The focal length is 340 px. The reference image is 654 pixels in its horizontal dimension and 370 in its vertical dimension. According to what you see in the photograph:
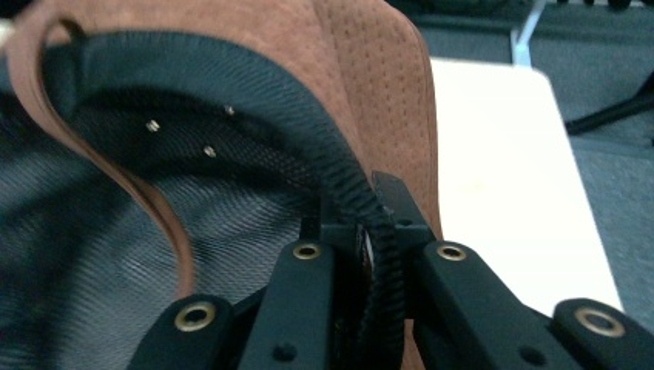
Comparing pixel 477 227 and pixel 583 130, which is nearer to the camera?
pixel 477 227

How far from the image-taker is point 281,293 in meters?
0.062

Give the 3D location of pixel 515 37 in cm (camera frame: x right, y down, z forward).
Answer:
(84.8, -65.8, 148.8)

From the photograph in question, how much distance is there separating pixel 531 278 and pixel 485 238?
0.125ft

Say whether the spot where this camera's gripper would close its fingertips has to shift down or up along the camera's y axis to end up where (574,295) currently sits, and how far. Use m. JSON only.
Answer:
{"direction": "down", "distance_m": 0.065}

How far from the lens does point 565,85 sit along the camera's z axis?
1.299 m

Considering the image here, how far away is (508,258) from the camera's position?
23.2 cm

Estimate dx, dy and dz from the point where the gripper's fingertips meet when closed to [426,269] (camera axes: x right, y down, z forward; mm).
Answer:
(12, 11, -42)

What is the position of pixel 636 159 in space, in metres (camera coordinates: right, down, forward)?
(0.975, -0.079, 1.048)

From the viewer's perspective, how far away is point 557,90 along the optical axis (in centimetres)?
128.4

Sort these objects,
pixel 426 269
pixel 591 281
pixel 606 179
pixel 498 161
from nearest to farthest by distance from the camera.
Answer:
pixel 426 269 < pixel 591 281 < pixel 498 161 < pixel 606 179

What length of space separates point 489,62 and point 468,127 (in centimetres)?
131.3

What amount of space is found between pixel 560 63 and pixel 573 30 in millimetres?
324

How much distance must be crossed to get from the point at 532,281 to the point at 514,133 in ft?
0.481

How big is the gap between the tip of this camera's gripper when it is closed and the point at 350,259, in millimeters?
35

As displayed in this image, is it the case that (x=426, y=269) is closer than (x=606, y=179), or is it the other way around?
(x=426, y=269)

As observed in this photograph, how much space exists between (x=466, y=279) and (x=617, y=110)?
1295 mm

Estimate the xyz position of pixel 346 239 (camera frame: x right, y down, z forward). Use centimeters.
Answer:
(0.5, 1.3, 7.9)

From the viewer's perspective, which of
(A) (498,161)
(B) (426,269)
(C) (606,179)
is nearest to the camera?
(B) (426,269)

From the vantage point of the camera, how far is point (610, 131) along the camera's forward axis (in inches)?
44.23

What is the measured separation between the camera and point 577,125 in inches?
42.95

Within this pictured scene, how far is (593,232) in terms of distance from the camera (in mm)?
242

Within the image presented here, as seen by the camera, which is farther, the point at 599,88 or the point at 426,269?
the point at 599,88

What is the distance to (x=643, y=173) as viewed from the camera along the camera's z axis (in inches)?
39.97

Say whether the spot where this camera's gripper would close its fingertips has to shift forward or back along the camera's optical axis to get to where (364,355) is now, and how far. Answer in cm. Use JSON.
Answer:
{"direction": "back", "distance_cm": 3.7}

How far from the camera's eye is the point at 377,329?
2.92 inches

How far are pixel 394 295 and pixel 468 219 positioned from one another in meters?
0.202
